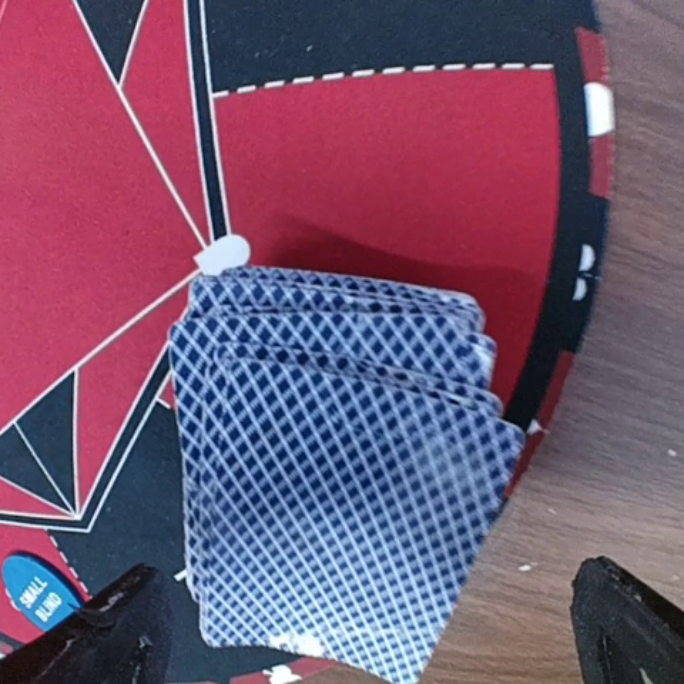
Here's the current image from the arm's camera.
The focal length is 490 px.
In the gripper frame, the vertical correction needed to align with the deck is 19 mm up.
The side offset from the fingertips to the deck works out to 9 mm left.
